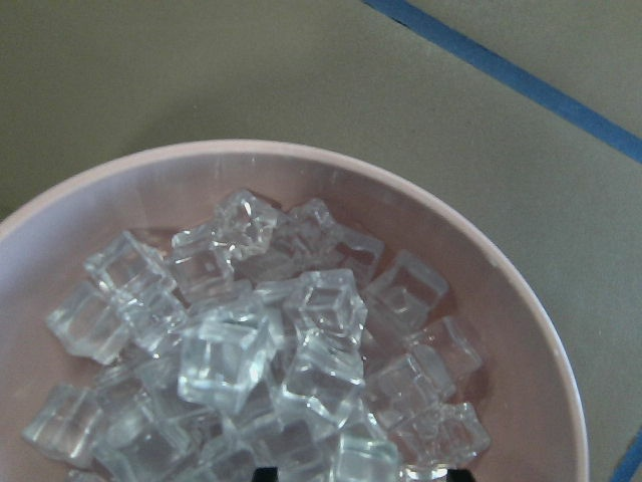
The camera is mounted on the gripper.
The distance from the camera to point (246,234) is 6.9 inches.
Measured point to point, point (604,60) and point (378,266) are 6.1 inches apart.
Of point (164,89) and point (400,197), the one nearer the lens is point (400,197).
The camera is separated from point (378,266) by 7.0 inches.
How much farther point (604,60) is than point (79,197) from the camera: 3.6 inches.
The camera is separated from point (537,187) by 8.9 inches.
